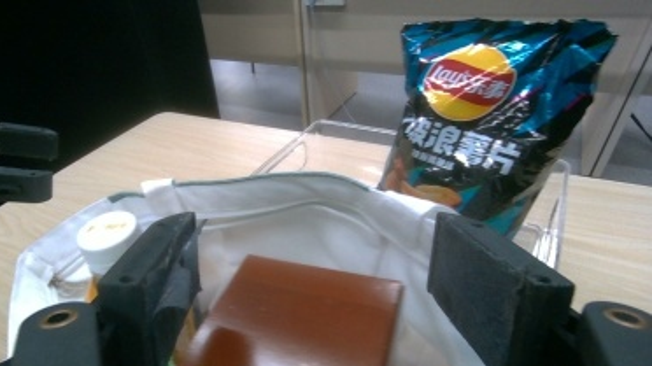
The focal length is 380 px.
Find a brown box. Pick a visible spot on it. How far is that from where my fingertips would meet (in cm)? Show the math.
Where the fingertips would meet: pixel (310, 233), depth ≈ 11.2 cm
Brown box: pixel (304, 338), depth ≈ 10.3 cm
Forward = object depth - fingertip depth = 10.3 - 11.2 = -0.9 cm
Right of the fingertips ≈ -0.2 cm
Down from the fingertips ≈ 2.8 cm
Total distance = √(forward² + right² + down²) = √((-0.9)² + (-0.2)² + 2.8²) = 2.9 cm
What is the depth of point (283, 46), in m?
1.707
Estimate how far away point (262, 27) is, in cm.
169.7
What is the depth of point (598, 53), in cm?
22.7
